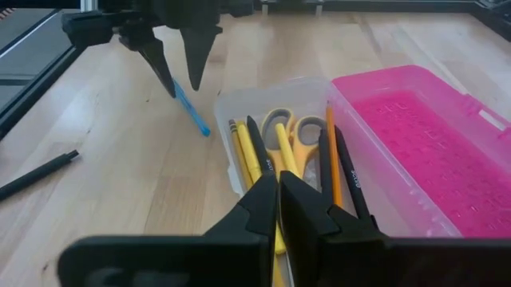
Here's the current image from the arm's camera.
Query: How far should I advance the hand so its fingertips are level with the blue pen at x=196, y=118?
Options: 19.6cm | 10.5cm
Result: 19.6cm
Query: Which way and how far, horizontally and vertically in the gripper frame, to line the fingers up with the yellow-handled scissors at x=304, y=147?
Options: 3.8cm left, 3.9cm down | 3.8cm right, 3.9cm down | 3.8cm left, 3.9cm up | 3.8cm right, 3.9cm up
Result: 3.8cm right, 3.9cm down
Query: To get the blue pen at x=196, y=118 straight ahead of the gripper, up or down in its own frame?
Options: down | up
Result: down
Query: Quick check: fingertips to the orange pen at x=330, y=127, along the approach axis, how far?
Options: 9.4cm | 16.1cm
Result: 16.1cm
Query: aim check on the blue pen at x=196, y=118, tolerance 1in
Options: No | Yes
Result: No
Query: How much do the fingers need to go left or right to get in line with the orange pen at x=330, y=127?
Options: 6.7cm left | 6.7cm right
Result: 6.7cm right
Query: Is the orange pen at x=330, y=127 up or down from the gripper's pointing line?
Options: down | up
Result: down
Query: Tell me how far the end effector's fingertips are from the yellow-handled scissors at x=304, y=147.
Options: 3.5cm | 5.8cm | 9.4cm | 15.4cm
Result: 15.4cm
